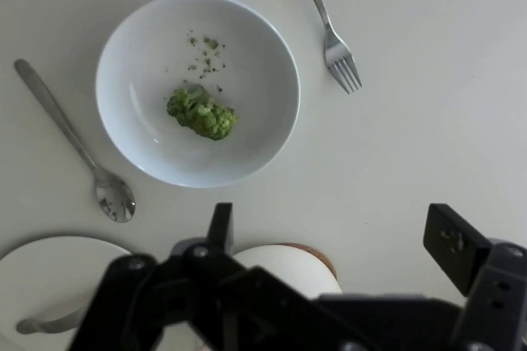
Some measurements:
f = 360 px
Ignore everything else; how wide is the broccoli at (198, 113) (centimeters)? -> ~3.6 centimeters.
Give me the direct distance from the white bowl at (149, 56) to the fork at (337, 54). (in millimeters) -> ~189 millimeters.
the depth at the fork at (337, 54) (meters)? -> ~0.374 meters.
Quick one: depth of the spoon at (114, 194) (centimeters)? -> ~38.9 centimeters.
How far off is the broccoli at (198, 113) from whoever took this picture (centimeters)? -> ~33.7 centimeters.
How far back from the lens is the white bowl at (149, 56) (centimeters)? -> ~32.5 centimeters.
